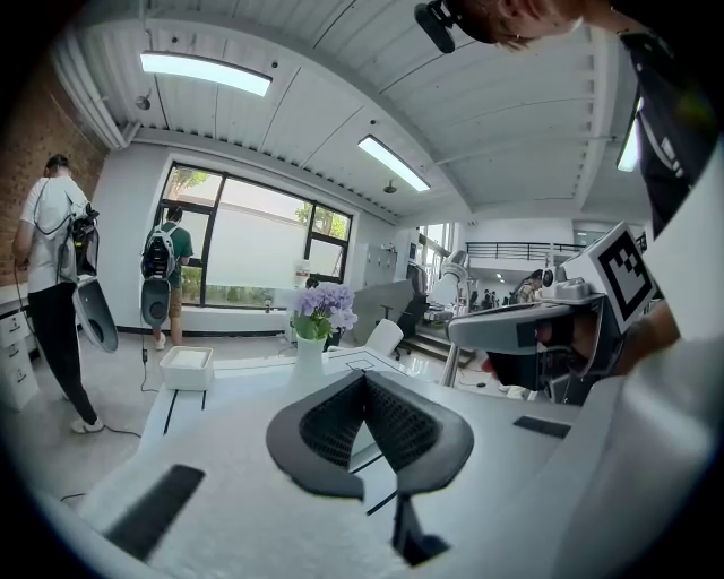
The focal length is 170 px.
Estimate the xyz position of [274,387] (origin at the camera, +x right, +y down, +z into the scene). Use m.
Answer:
(-0.245, 0.276, 0.405)

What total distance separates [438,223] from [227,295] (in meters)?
4.200

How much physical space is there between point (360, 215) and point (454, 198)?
1.880 metres

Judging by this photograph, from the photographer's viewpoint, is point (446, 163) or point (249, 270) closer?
point (446, 163)

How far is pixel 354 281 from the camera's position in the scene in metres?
3.375

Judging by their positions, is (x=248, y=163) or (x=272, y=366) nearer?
(x=272, y=366)

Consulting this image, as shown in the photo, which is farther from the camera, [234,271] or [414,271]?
[414,271]

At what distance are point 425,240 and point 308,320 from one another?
5.024 meters

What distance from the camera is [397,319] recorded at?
320.1 centimetres

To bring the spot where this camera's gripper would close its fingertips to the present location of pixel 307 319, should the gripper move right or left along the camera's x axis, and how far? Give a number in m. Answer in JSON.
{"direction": "left", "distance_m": 0.111}

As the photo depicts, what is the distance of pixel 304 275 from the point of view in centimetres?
257.1

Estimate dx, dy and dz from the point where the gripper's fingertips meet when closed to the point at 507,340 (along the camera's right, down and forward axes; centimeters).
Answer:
(8.7, -1.8, -2.0)

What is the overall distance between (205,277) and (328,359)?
2.632 metres

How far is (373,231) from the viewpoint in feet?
12.263

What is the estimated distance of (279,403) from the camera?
34.9 centimetres

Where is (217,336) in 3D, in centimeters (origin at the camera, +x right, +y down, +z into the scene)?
(-218.6, 73.2, 207.9)

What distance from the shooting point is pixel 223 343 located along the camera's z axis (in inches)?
78.39

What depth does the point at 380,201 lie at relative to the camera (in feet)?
11.161

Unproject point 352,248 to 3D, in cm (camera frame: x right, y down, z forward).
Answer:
(-21.6, -85.1, 356.7)

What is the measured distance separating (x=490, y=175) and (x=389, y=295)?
2646mm

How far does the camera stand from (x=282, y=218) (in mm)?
2741

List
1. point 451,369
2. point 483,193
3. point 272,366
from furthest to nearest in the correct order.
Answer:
point 483,193
point 272,366
point 451,369

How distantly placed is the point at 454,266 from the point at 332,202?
3.364m

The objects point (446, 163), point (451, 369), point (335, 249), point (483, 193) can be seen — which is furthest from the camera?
point (335, 249)

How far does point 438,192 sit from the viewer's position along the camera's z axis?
8.741 ft

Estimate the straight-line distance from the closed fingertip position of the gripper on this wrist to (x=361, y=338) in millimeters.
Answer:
2792

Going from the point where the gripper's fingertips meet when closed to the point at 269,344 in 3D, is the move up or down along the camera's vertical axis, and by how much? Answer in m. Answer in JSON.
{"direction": "down", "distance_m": 0.793}
